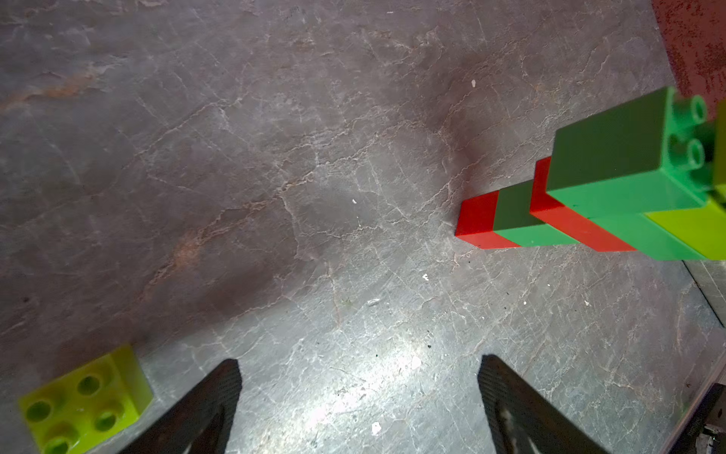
Prompt: Say the depth of the green block at x=629, y=156.
Options: 27 millimetres | 181 millimetres | 51 millimetres | 96 millimetres
Response: 96 millimetres

Prompt: how far left or right do the fingers have to go to be in line with the green block at x=629, y=156
Options: 102 millimetres to the right | 102 millimetres to the left
Response: 102 millimetres to the right

Prompt: The lime square plastic brick at x=92, y=402: offset from the fingertips, in the hand frame?
Options: 115 millimetres to the left; 25 millimetres up; 3 millimetres forward | 115 millimetres to the right; 25 millimetres down; 3 millimetres forward | 115 millimetres to the left; 25 millimetres down; 3 millimetres forward | 115 millimetres to the right; 25 millimetres up; 3 millimetres forward
Response: 115 millimetres to the left; 25 millimetres down; 3 millimetres forward

